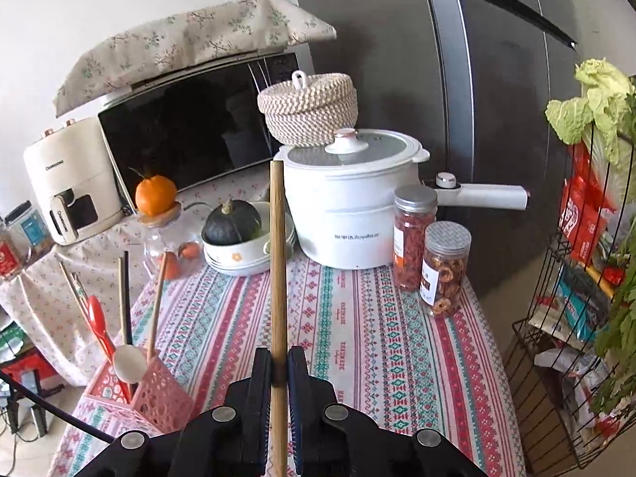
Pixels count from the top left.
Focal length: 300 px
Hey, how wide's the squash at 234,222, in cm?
9.6cm
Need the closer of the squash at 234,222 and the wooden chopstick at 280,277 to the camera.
The wooden chopstick
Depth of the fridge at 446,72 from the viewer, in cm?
37.7cm
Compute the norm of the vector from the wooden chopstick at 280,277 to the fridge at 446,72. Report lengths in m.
0.539m
